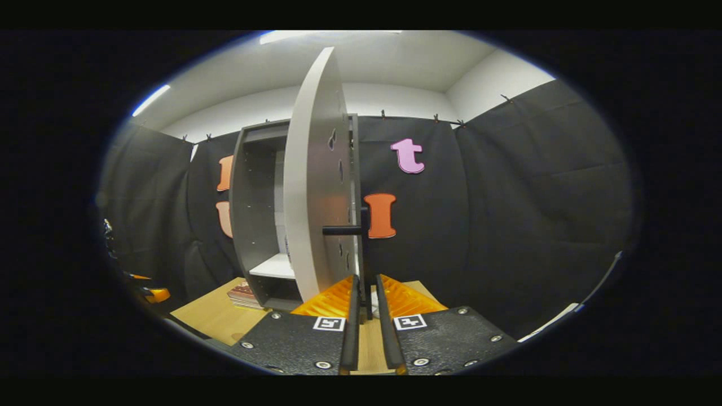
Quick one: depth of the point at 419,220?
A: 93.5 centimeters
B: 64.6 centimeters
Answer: A: 93.5 centimeters
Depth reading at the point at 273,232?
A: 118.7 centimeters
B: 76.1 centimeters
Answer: B: 76.1 centimeters
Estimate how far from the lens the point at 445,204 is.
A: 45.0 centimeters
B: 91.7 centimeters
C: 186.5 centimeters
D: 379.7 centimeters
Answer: B: 91.7 centimeters
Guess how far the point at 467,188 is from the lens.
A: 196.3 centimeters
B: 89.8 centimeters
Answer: B: 89.8 centimeters
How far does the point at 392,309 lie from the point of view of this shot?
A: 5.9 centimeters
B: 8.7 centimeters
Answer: B: 8.7 centimeters
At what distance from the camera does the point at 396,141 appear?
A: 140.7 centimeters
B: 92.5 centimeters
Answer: B: 92.5 centimeters
